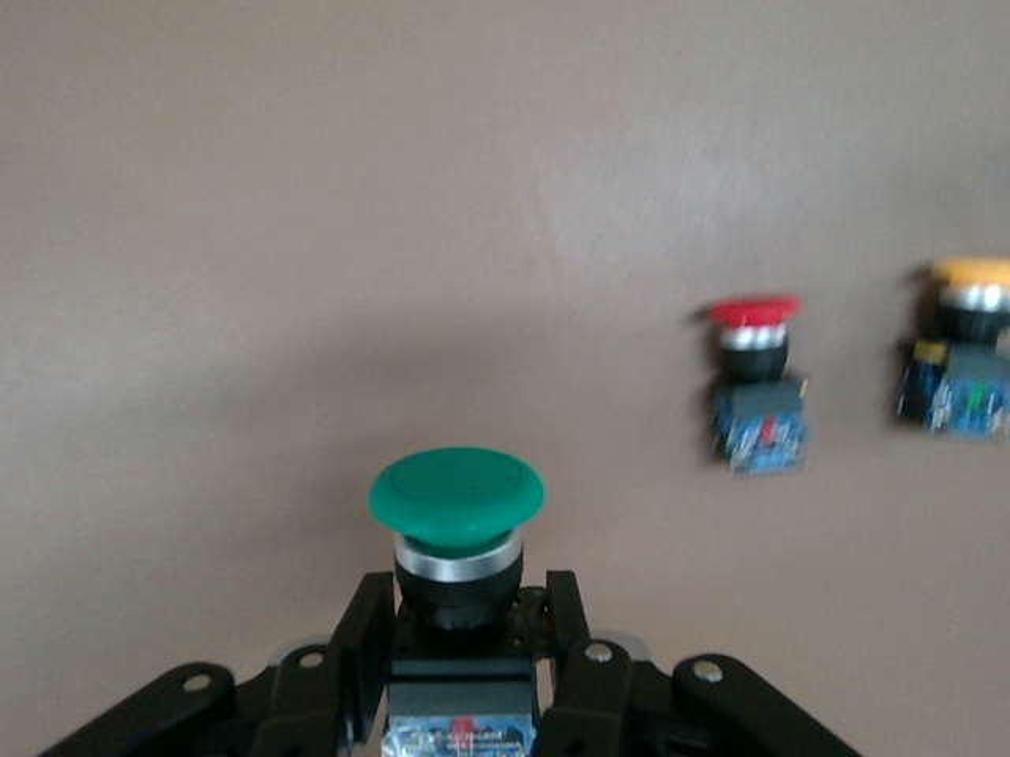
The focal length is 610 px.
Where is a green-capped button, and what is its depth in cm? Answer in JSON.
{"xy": [453, 497], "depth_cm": 13.4}
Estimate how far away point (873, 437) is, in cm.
29.9
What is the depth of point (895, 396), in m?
0.295
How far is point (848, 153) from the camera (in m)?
0.276
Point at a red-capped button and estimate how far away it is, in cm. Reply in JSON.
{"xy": [759, 311], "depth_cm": 26.6}
